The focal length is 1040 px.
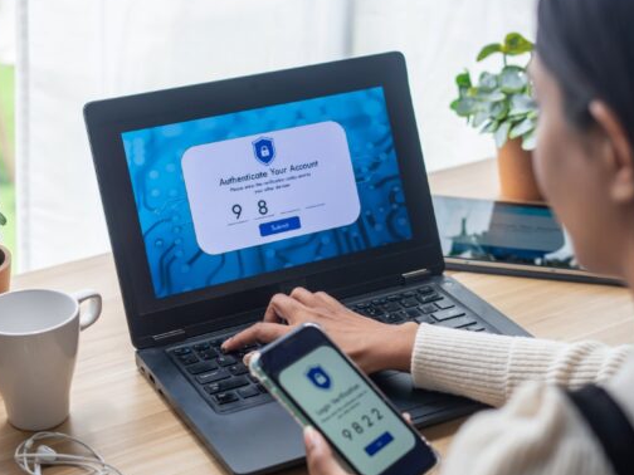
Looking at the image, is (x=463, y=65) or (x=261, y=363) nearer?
(x=261, y=363)

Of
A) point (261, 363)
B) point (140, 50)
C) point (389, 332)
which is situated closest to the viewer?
point (261, 363)

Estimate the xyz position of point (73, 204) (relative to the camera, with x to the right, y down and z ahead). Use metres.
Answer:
(-0.38, -0.05, 1.63)

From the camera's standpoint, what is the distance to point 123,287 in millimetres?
1089

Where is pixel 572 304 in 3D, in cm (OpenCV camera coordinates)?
(30, 8, 121)

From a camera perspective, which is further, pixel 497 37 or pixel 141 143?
pixel 497 37

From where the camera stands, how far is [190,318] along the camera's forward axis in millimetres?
1119

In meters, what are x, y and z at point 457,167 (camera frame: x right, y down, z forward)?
(0.22, -0.11, 1.63)

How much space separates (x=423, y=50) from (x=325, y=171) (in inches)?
31.7

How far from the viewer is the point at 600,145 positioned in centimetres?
64

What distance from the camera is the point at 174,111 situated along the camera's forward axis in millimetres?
1115

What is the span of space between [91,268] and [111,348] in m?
0.22

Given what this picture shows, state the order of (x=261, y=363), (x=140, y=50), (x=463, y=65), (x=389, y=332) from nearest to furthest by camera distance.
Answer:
(x=261, y=363) < (x=389, y=332) < (x=140, y=50) < (x=463, y=65)

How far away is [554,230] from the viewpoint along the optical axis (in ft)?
4.47

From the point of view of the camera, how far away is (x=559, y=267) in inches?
50.1

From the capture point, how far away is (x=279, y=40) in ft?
5.63

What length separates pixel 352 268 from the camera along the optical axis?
1.20 metres

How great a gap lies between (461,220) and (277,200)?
1.15 feet

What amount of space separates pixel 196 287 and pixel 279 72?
0.26 m

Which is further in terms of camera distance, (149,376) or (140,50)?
(140,50)

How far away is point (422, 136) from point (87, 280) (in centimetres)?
88

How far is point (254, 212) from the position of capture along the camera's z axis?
1.15 meters

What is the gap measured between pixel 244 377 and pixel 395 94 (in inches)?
15.4
